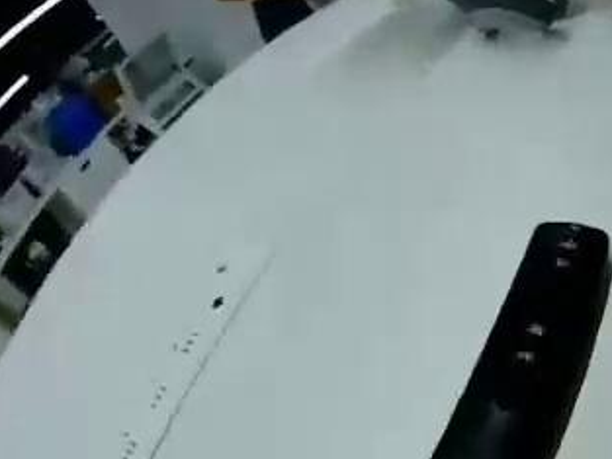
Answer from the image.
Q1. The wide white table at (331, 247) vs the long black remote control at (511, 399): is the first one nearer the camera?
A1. No

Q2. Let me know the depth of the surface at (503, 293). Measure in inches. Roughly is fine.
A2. About 7 inches

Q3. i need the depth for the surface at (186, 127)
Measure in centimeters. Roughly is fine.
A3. About 77 centimeters

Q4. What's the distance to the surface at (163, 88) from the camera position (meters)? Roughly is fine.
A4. About 2.27 meters

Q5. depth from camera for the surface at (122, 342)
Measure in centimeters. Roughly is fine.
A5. About 35 centimeters

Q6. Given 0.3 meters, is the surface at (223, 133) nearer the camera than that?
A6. No

